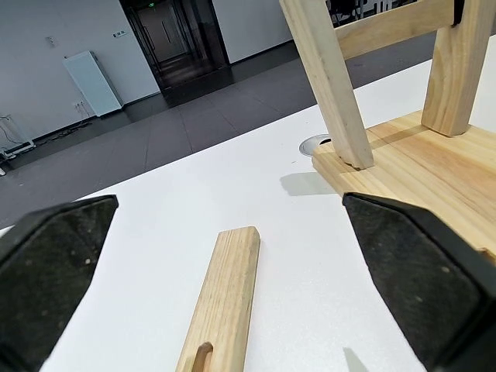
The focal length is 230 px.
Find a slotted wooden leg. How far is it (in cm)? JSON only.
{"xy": [307, 15], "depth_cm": 17.2}
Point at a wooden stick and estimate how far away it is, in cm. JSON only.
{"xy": [460, 46], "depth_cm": 20.1}
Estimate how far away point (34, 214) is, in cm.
6.3
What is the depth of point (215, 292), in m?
0.186
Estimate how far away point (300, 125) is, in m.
0.438
